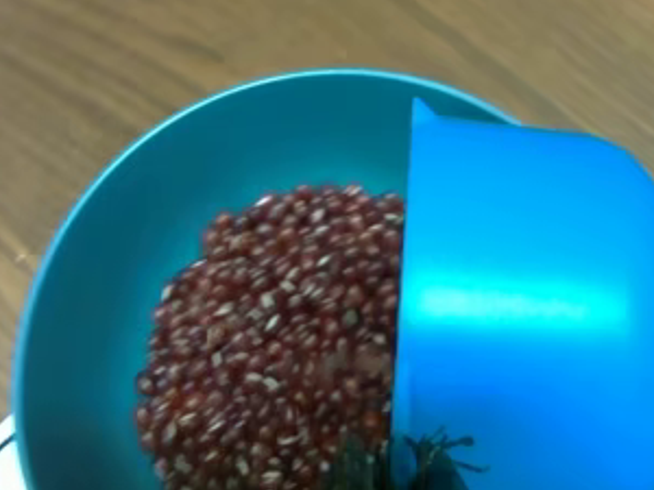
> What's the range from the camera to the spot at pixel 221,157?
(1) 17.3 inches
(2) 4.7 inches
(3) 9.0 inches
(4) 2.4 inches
(3) 9.0 inches
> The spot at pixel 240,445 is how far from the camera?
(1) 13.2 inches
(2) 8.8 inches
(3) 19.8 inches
(2) 8.8 inches
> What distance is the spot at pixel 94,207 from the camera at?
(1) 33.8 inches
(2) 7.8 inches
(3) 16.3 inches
(2) 7.8 inches
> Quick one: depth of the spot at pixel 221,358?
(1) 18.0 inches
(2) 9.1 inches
(2) 9.1 inches
